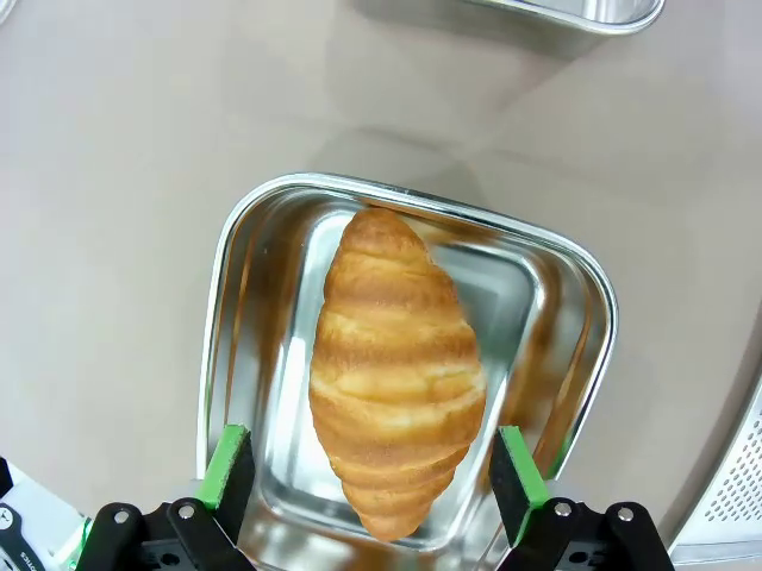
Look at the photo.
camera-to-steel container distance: 5.4 inches.
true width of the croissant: 2.5 inches.
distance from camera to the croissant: 5.6 inches.
